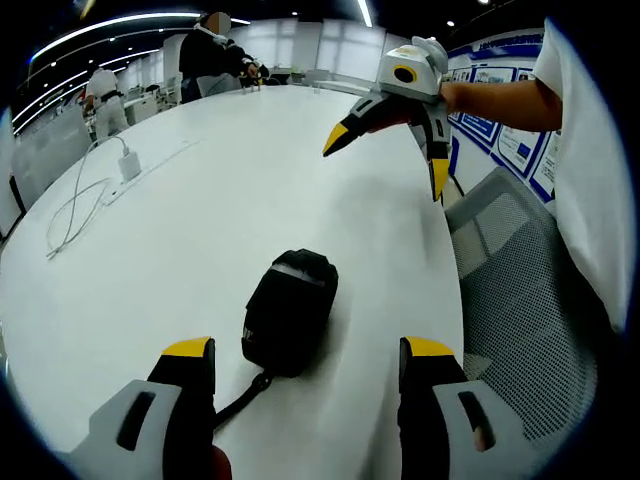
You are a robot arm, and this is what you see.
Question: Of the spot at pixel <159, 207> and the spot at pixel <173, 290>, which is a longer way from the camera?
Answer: the spot at pixel <159, 207>

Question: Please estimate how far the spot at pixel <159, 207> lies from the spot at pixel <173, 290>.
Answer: 15.6 centimeters

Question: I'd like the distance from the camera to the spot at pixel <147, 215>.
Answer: 24.0 centimeters

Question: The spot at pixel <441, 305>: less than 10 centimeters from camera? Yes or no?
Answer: no

